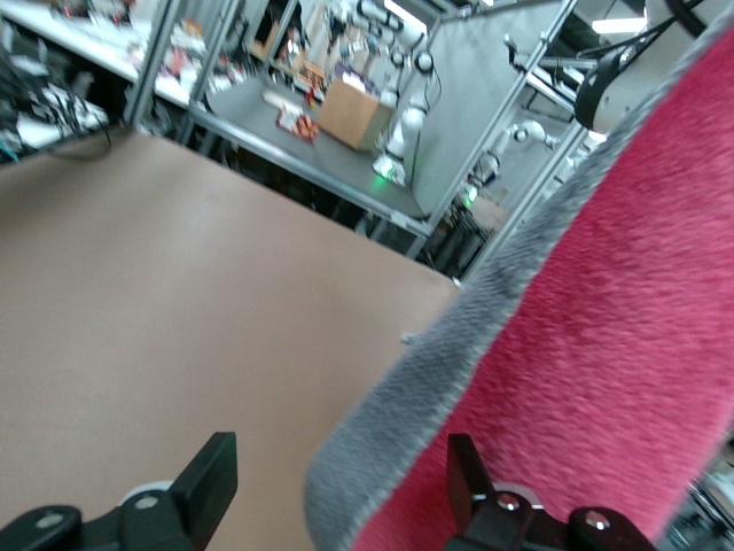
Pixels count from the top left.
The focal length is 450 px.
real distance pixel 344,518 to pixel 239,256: 86.2 centimetres
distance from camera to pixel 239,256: 96.4 centimetres
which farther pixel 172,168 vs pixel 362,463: pixel 172,168
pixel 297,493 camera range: 54.0 centimetres
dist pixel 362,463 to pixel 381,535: 2.5 centimetres
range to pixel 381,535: 15.7 centimetres
